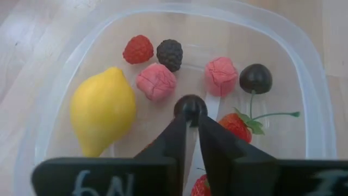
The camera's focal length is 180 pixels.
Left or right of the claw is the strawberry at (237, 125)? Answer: right
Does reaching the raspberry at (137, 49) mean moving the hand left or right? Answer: left
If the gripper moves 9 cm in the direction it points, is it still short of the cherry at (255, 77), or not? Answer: no
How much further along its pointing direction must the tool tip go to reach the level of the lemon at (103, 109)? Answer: 0.8 cm
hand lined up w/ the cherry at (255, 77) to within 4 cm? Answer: no
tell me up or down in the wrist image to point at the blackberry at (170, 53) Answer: up
